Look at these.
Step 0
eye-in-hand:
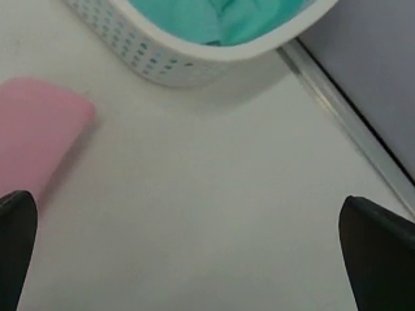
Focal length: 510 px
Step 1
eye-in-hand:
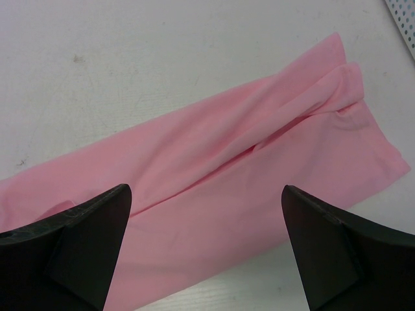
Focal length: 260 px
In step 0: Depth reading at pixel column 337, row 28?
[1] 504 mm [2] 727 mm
1
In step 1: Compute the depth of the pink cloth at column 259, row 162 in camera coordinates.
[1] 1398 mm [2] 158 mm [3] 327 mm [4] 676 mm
3
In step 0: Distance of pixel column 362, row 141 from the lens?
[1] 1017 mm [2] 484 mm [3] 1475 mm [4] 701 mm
2
